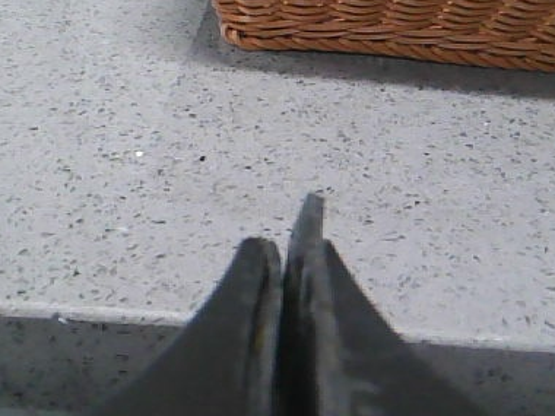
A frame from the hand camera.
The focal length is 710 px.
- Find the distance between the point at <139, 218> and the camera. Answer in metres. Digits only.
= 0.214
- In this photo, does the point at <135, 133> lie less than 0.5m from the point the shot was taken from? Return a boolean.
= true
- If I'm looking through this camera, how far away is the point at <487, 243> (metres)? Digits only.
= 0.215
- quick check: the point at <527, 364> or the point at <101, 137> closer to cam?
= point at <527, 364>
